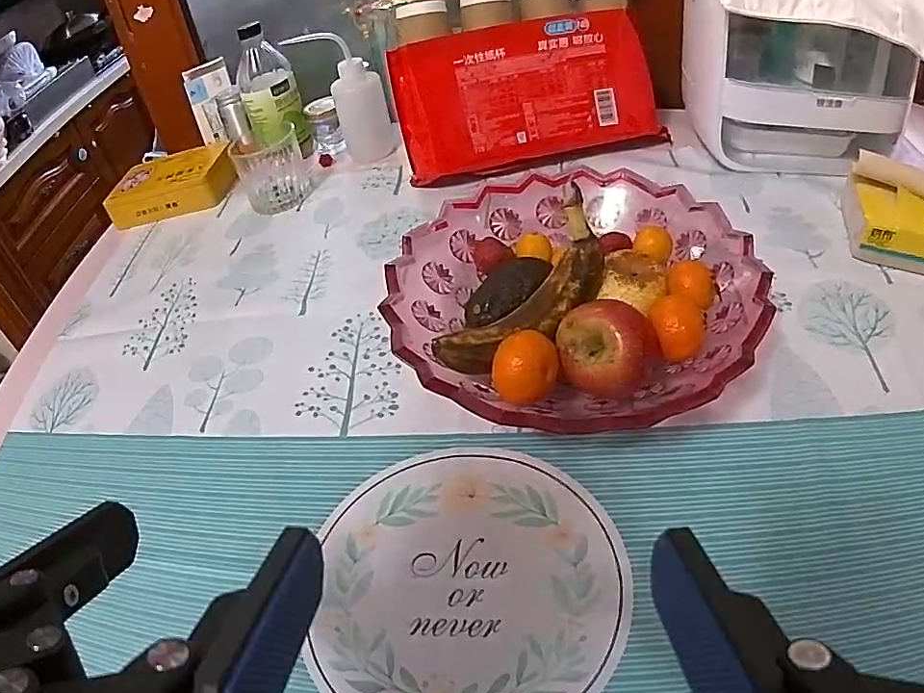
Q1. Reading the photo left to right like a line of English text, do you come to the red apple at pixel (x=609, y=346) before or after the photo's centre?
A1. After.

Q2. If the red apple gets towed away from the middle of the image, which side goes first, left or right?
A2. Right.

